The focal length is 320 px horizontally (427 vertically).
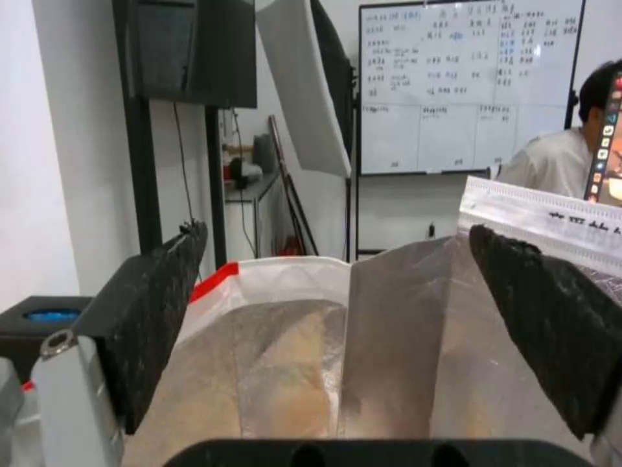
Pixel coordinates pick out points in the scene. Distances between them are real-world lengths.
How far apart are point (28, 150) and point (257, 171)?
1.55m

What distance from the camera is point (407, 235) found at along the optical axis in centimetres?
288.4

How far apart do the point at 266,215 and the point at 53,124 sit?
5.218 ft

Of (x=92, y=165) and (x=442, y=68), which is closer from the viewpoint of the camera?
(x=92, y=165)

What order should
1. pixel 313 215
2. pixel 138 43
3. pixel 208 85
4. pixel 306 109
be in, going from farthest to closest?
pixel 313 215, pixel 306 109, pixel 208 85, pixel 138 43

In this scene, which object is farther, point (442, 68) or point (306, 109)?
point (442, 68)

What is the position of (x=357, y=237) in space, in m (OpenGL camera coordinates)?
(0.406, -0.041, -2.871)

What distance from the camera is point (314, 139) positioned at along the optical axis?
1711mm

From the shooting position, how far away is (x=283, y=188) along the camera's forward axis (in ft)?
9.21

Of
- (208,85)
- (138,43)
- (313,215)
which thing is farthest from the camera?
(313,215)

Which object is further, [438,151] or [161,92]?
[438,151]

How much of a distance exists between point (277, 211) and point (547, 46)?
237.9cm

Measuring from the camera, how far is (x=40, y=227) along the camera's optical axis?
26.38 inches

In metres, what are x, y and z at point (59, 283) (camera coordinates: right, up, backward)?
(-0.573, -0.090, -0.699)

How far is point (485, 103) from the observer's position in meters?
2.51

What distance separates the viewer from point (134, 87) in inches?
28.31

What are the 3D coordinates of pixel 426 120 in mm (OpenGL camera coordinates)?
(918, 669, -2537)

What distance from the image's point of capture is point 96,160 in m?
0.74

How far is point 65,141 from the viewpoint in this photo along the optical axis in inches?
25.81

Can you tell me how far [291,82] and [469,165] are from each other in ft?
5.58

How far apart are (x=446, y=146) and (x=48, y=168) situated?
2.57 meters

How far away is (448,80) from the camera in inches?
97.51

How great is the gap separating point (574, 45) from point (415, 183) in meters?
1.42
